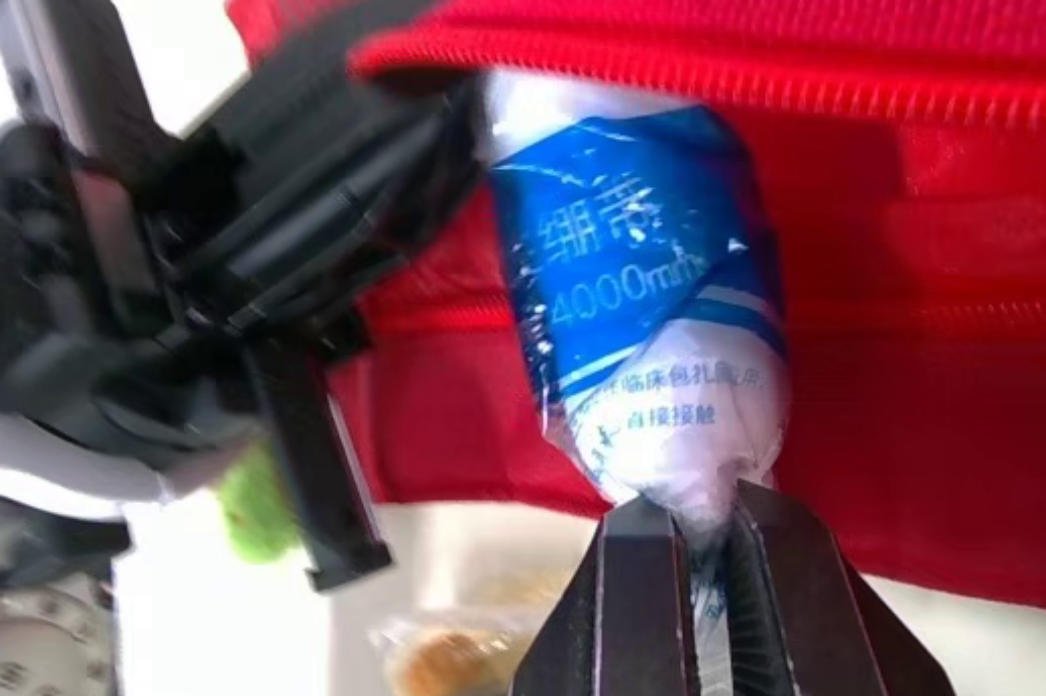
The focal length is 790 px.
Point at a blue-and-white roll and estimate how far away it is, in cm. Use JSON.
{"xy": [633, 289], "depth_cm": 9.3}
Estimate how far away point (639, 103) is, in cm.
9.4
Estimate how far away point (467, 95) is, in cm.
10.2
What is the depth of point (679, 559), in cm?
7.4
